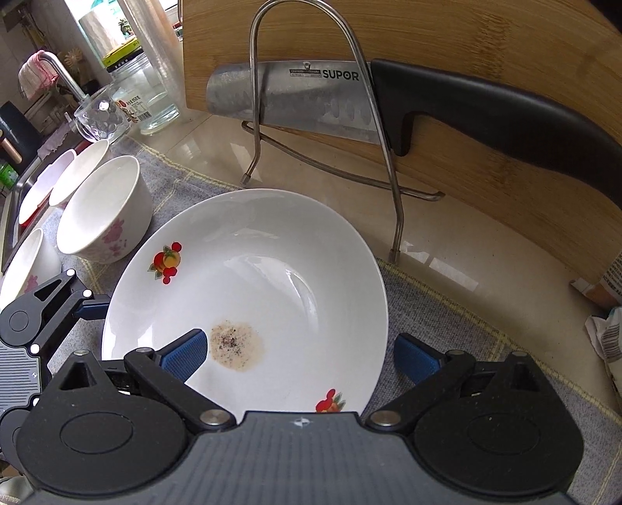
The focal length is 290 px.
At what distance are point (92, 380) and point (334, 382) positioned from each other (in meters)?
0.10

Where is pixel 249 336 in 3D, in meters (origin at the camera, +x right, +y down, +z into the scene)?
(-0.031, 0.041, 0.166)

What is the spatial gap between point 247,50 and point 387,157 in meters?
0.13

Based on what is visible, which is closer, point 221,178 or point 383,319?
point 383,319

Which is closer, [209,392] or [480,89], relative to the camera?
[480,89]

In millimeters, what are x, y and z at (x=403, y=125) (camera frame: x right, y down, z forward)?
(46, -64, 114)

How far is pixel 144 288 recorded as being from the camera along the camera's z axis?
0.18 metres

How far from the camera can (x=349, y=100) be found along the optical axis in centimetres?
12.6

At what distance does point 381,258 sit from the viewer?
0.577ft

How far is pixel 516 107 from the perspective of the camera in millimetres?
70

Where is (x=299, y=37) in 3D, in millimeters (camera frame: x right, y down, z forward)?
(-1, -129, 125)

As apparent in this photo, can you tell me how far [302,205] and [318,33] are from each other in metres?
0.10

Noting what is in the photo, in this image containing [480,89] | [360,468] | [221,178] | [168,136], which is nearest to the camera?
[360,468]

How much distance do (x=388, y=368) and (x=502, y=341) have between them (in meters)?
0.07

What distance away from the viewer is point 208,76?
198 mm

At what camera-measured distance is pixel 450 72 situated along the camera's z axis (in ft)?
0.28

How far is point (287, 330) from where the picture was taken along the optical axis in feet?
0.53

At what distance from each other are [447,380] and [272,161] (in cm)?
22.8

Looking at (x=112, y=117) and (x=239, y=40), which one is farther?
(x=112, y=117)

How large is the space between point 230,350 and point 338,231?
94 mm

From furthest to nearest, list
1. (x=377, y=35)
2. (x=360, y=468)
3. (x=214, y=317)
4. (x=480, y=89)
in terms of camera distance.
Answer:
(x=214, y=317), (x=377, y=35), (x=480, y=89), (x=360, y=468)

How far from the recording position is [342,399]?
120 millimetres

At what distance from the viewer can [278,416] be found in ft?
0.19
